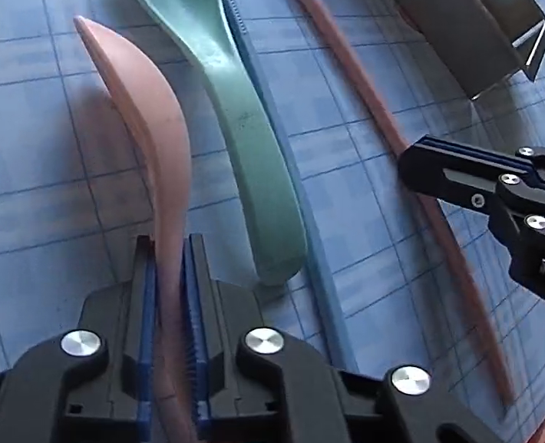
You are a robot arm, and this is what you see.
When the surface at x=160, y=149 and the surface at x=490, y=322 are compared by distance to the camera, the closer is the surface at x=160, y=149.
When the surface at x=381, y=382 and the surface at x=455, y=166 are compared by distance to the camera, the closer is the surface at x=381, y=382.
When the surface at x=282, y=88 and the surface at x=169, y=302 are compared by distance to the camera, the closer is the surface at x=169, y=302.
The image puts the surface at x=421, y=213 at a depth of 19.2 centimetres.
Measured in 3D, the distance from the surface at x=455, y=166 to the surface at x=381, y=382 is 11.1 centimetres.
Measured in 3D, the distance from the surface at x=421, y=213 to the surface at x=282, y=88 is 7.8 centimetres.
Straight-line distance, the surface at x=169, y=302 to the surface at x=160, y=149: 3.9 centimetres.
